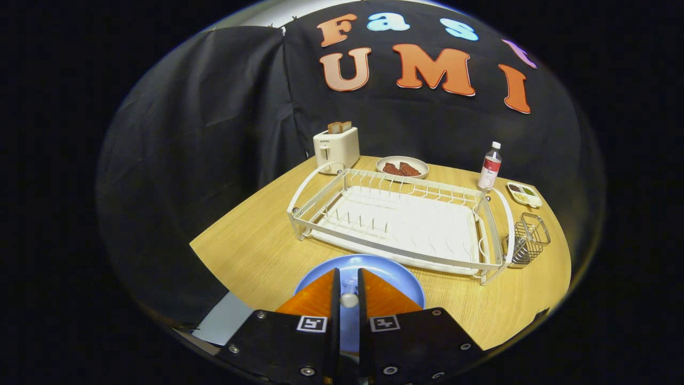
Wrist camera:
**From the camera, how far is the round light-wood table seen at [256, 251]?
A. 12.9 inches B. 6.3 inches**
A

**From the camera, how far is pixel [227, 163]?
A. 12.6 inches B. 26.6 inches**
B

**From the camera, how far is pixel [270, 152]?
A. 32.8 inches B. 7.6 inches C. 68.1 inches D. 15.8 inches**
A

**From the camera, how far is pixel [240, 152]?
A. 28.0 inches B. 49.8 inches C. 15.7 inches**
A

